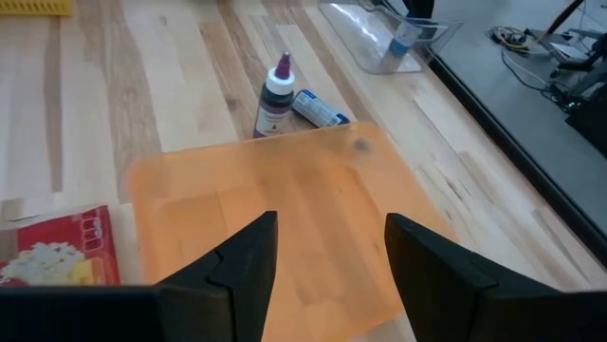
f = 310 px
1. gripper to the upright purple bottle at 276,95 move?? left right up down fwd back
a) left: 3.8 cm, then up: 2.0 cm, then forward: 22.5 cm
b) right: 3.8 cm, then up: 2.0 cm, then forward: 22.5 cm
a)
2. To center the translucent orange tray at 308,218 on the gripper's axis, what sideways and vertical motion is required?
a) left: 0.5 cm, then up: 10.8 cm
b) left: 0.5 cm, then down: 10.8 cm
b)
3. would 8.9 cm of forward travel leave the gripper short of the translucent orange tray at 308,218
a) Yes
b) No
a)
